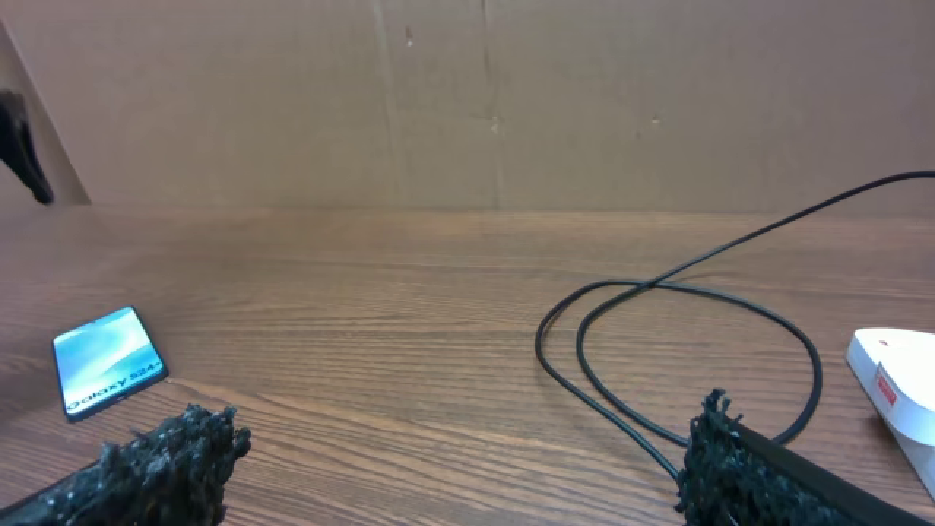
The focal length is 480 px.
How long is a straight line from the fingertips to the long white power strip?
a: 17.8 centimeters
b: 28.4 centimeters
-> b
